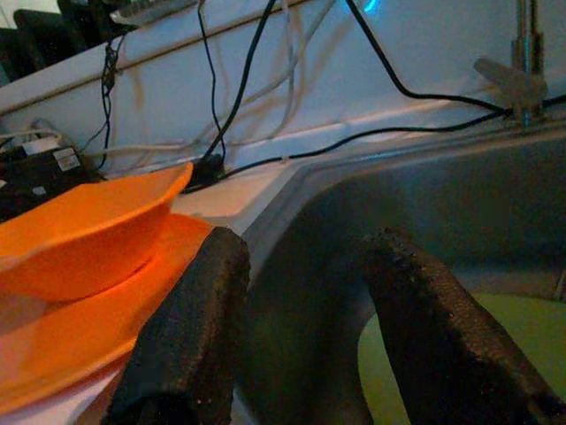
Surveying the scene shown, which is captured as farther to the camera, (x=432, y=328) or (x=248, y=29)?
(x=248, y=29)

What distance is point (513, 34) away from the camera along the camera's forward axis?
39.2 centimetres

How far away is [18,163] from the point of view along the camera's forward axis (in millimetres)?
568

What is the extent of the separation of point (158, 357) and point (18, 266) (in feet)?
0.623

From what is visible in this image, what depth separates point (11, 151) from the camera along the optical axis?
23.23 inches

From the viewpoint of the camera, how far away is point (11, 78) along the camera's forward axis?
69.1 cm

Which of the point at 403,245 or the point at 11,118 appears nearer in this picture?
the point at 403,245

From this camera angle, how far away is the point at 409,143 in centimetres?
42.8

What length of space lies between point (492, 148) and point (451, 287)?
1.173 ft

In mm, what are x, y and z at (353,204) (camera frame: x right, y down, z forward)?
(81, -4, 401)

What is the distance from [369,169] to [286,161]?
14.6cm

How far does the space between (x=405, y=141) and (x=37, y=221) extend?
1.371 feet

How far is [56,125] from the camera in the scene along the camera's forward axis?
26.26 inches

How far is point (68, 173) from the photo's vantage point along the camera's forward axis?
606 millimetres

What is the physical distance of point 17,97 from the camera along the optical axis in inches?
25.43

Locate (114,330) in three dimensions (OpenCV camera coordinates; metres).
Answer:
(-0.101, 0.074, 0.211)

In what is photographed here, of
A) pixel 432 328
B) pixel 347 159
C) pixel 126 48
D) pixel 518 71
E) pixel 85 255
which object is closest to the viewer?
pixel 432 328

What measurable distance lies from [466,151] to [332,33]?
0.228m

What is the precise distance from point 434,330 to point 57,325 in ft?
0.826

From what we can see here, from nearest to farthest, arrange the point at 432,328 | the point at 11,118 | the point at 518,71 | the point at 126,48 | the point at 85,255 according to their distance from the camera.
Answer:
the point at 432,328 → the point at 85,255 → the point at 518,71 → the point at 126,48 → the point at 11,118

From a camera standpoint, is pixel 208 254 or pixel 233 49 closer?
pixel 208 254

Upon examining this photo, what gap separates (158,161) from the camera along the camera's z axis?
0.612m

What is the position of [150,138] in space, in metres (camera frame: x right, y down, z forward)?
(-0.224, -0.117, 0.600)
